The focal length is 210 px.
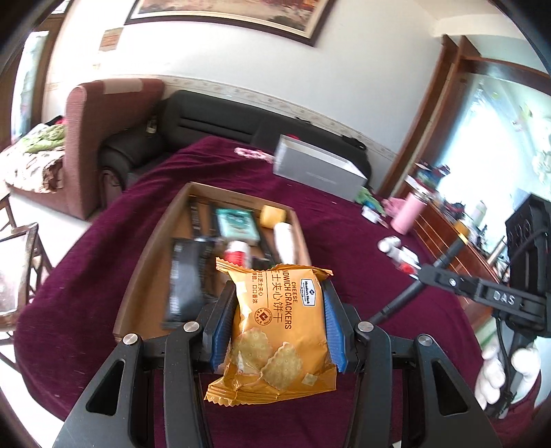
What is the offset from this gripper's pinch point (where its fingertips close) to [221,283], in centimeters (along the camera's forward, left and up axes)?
(11.3, 6.6, -2.5)

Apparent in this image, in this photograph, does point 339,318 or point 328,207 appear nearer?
point 339,318

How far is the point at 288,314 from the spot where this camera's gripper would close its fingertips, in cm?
4.2

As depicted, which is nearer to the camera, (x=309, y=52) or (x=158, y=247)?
(x=158, y=247)

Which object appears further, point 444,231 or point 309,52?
point 309,52

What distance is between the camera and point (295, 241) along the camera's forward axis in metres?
0.338

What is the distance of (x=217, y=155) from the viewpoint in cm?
58.7

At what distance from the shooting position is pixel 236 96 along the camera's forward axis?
1463 millimetres

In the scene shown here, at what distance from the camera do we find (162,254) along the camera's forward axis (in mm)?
244

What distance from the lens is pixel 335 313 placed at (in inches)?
3.27

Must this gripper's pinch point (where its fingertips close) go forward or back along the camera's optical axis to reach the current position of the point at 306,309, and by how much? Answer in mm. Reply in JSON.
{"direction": "back", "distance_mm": 39}

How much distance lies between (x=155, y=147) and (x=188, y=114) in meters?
0.371

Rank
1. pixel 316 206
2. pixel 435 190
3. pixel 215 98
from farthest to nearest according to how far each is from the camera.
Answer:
pixel 215 98, pixel 435 190, pixel 316 206

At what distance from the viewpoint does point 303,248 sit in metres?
0.311

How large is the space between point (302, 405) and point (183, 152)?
1.915ft

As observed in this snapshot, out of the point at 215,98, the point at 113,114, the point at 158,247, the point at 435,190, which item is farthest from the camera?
the point at 215,98

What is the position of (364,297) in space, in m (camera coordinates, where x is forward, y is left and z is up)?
(0.325, -0.149, -0.109)

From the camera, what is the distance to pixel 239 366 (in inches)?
2.98

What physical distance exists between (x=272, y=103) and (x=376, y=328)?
182.9cm

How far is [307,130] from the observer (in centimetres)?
149.8

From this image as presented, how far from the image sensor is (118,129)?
972 mm

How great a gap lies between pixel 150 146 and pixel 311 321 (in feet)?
4.795

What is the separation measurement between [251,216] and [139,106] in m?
1.459

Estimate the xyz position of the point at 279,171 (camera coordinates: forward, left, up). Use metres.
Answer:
(0.603, -0.008, 0.180)

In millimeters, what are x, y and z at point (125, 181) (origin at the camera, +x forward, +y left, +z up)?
(1000, 898, 308)

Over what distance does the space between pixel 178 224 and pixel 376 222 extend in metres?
0.565

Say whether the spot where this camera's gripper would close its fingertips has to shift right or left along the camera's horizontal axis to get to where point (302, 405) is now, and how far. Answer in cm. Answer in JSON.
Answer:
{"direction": "right", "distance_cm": 2.6}
